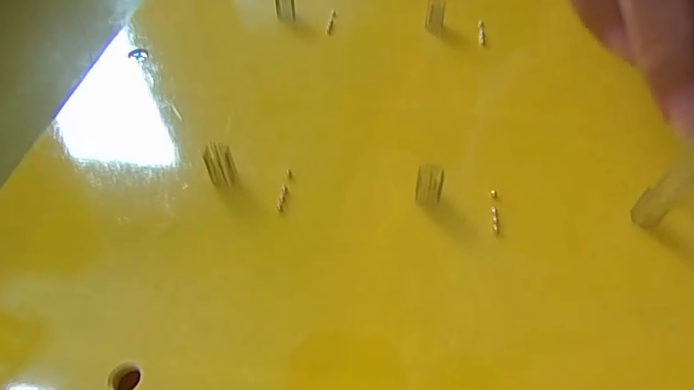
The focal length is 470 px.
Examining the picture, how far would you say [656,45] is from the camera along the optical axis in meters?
0.091

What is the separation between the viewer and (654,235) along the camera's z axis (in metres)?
0.101

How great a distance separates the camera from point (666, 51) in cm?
9.0

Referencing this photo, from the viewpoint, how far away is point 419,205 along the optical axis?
0.350ft

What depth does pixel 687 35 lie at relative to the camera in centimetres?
8.7

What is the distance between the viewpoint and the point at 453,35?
0.150 metres
